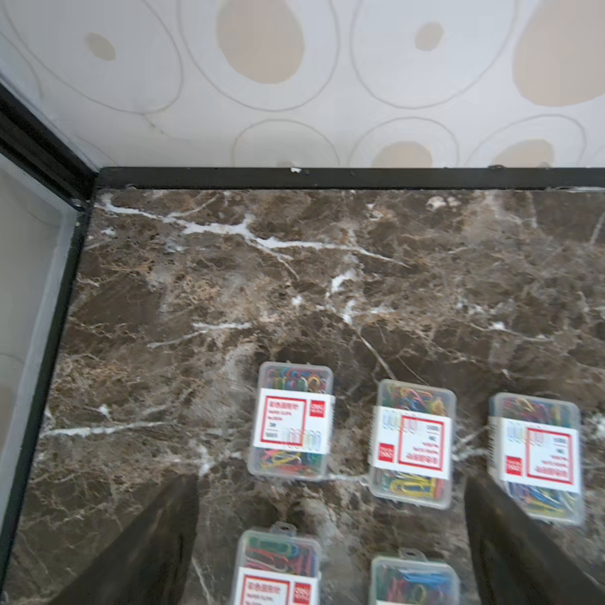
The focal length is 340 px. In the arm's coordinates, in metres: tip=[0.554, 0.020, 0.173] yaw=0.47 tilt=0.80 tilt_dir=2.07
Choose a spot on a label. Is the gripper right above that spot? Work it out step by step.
Label: pixel (409, 435)
Spot straight below the gripper: (337, 452)
Error right in the picture: about 0.047 m
Error up in the picture: about 0.011 m
Picture right, in the arm's axes = (cos(yaw), sin(yaw)) = (cos(0.47), sin(0.47)) = (0.892, 0.453)
Picture up, in the arm's axes = (-sin(yaw), cos(yaw)) = (-0.453, 0.892)
Move = error right * picture right + error up * picture up = 0.047 * (0.892, 0.453) + 0.011 * (-0.453, 0.892) = (0.037, 0.031) m
New position = tip + move = (0.554, 0.020) + (0.037, 0.031) = (0.591, 0.051) m
Distance to move = sqrt(0.037^2 + 0.031^2) = 0.048 m
Lined up (within 0.02 m)? 0.048 >= 0.02, so no
